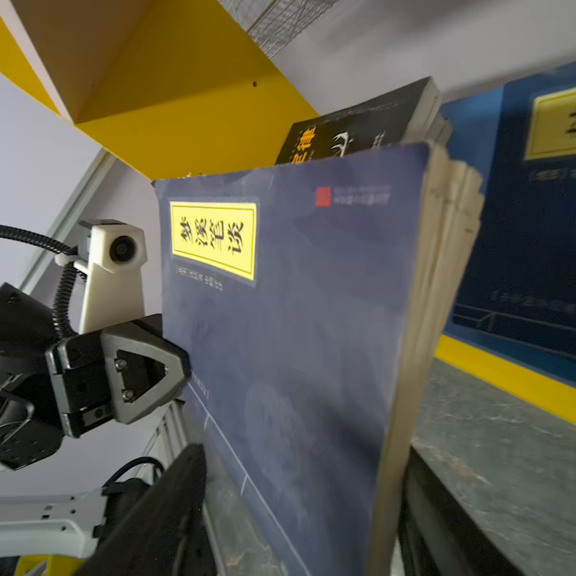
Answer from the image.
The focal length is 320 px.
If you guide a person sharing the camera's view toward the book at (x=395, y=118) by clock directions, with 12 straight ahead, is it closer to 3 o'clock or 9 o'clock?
3 o'clock
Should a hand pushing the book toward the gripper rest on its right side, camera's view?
yes
